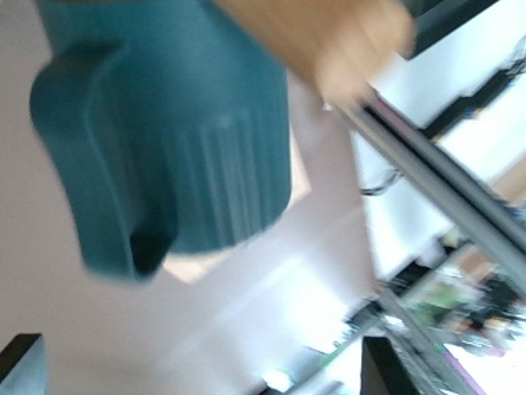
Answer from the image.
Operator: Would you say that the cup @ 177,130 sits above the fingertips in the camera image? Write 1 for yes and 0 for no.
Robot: 1
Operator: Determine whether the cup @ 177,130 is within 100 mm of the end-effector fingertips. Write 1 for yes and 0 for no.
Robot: 1
